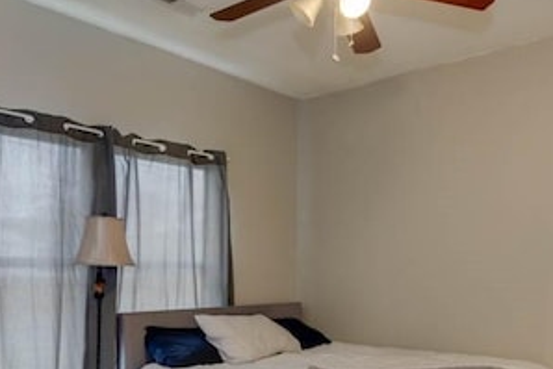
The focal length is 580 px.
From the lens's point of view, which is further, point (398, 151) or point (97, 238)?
point (398, 151)

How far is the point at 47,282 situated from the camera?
11.2ft

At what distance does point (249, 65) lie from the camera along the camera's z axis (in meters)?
4.39

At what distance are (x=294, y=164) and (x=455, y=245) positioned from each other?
5.58 feet

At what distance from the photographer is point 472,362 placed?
3.12m

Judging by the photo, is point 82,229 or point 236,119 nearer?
point 82,229

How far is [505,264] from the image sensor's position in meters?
3.54

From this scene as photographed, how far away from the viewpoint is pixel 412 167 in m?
4.17

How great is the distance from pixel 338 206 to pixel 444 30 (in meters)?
1.64

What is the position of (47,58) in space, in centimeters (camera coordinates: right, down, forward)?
(-126, -68, 364)

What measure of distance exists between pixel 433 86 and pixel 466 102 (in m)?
0.31

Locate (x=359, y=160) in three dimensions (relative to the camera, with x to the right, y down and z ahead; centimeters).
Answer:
(66, -18, 454)

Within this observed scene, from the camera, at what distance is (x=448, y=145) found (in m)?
3.97

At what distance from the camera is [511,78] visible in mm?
3695

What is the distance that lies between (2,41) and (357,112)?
2372mm

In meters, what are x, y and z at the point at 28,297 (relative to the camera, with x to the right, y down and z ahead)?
(-1.32, 0.63, 3.33)

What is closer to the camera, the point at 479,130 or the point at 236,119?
the point at 479,130

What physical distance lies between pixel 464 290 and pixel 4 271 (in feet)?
8.93

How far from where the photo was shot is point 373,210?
438cm

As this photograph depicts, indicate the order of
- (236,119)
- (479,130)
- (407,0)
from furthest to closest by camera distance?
1. (236,119)
2. (479,130)
3. (407,0)

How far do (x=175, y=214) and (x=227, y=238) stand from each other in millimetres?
443

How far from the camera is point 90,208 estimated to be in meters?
3.63

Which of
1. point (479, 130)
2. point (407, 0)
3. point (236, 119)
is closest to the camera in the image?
point (407, 0)
